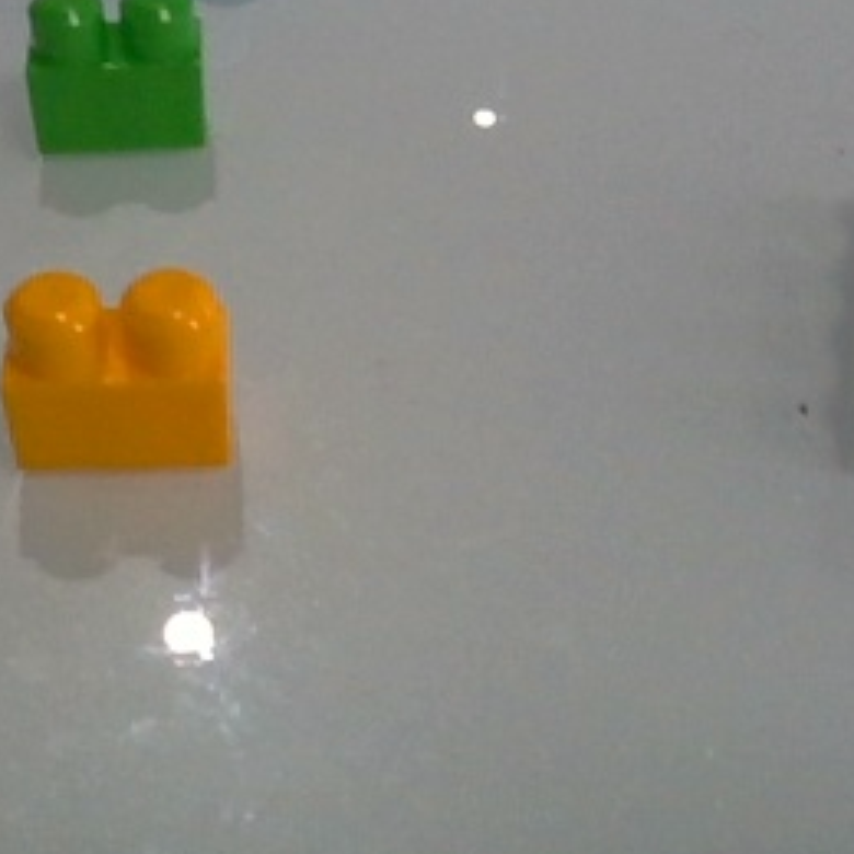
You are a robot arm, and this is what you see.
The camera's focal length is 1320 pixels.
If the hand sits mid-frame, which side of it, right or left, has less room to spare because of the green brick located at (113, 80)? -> left
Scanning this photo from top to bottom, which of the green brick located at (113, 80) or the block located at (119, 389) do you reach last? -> the block
